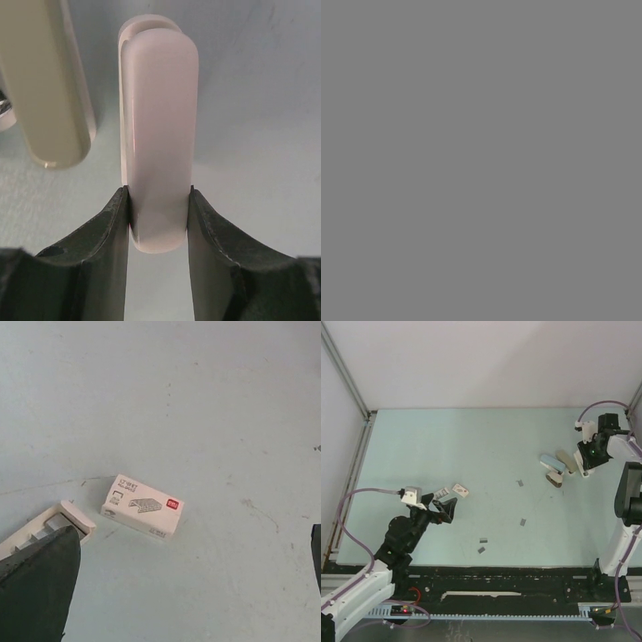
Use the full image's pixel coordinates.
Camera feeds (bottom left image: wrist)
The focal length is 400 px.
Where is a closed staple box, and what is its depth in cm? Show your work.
Pixel: (143, 507)
Edges: (108, 493), (177, 524)
Span in the image = √((177 - 108)² + (524 - 493)²) = 76 px
True span ≈ 5.4 cm
Distance = focal length · true span / span in the image = 400 · 5.4 / 76 = 28.4 cm
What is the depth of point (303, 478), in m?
0.388
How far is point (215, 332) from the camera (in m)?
0.502
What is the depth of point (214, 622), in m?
0.271
